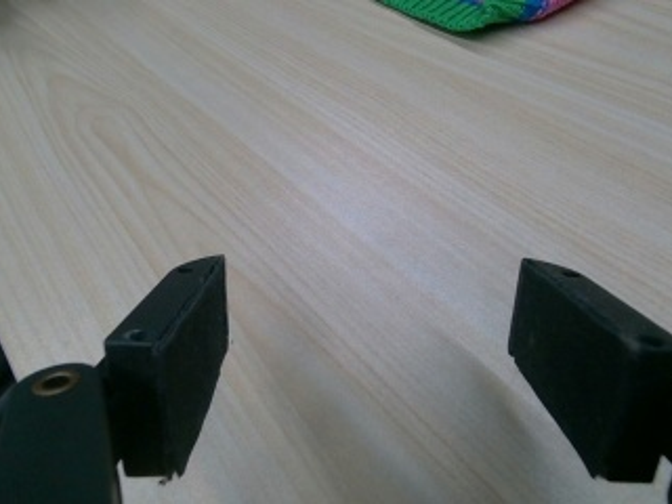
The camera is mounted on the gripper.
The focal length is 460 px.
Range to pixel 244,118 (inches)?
Roughly 7.3 in.

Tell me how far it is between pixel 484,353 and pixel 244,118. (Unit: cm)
The distance is about 12.9 cm.

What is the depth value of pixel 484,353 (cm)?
It's about 12.0 cm away.

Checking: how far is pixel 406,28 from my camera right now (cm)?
20.4 cm.

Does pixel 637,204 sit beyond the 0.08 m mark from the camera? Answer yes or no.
Yes.

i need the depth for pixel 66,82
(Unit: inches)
Roughly 8.6 in.

